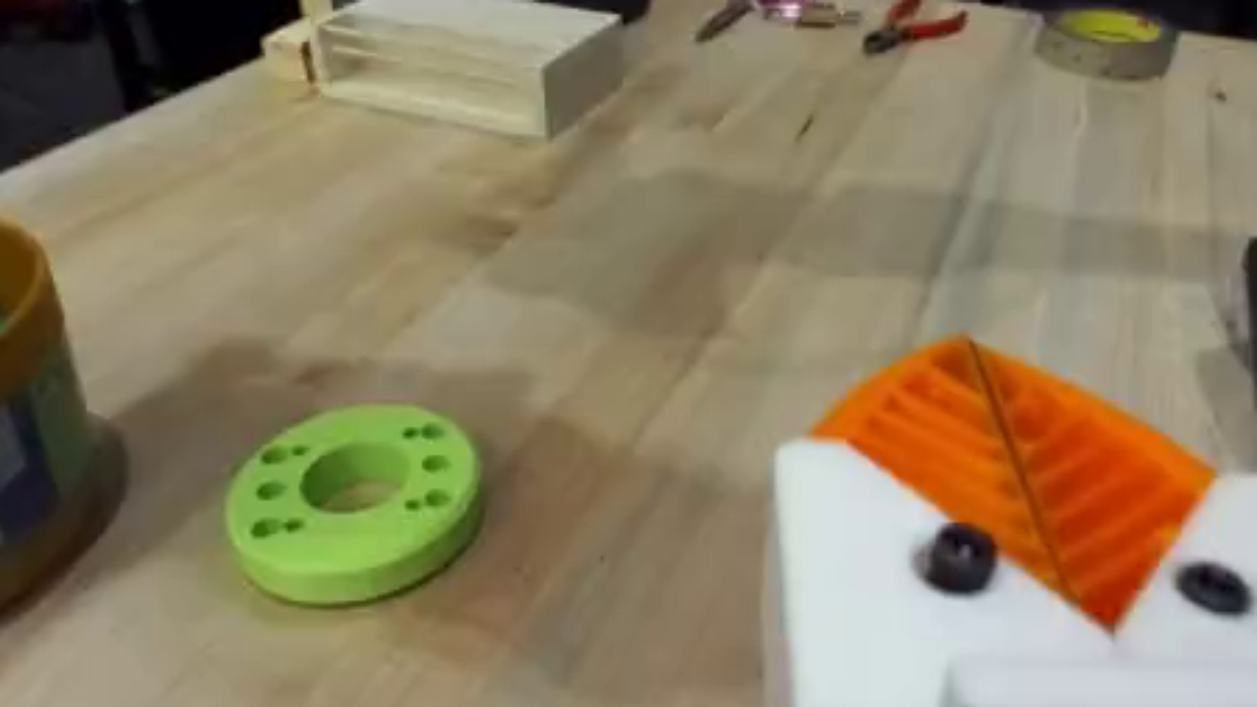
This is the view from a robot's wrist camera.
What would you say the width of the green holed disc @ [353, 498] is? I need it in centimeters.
9
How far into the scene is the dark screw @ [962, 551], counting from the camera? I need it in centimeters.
11
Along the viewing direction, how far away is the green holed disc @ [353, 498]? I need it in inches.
15
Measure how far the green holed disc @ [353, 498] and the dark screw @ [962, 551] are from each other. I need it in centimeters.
33
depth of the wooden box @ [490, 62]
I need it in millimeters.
670
